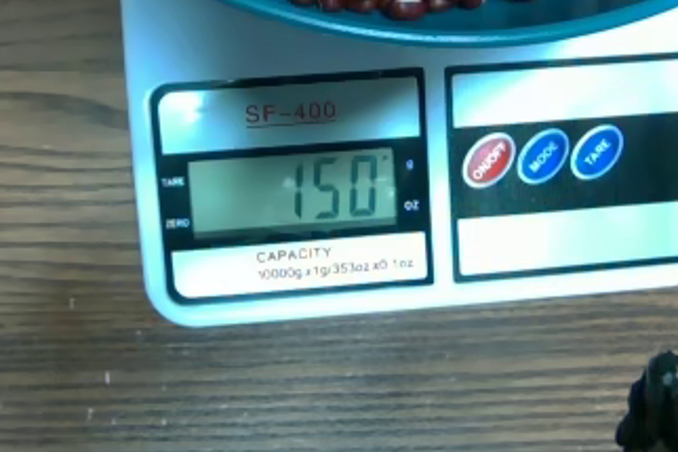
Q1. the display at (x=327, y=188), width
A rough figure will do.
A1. 0.02m

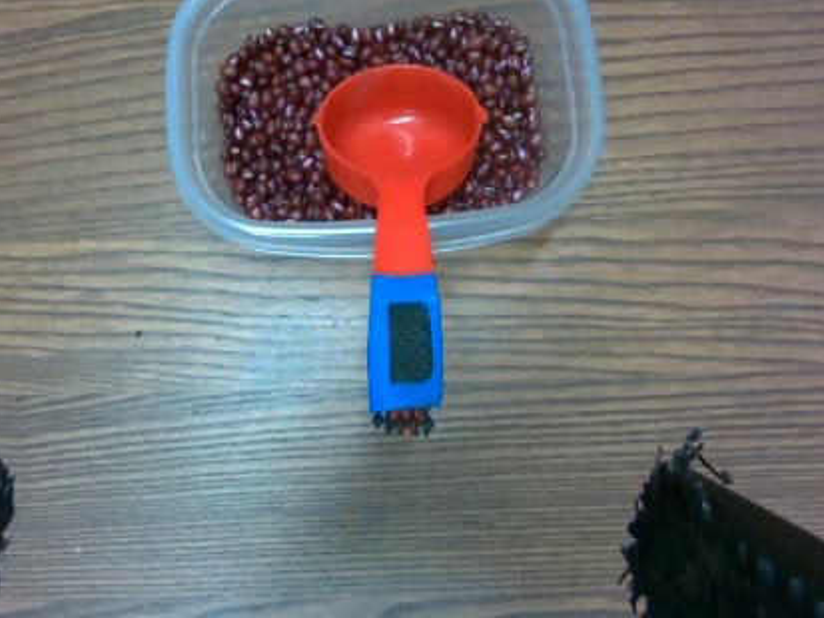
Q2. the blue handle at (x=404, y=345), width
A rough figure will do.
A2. 0.02m

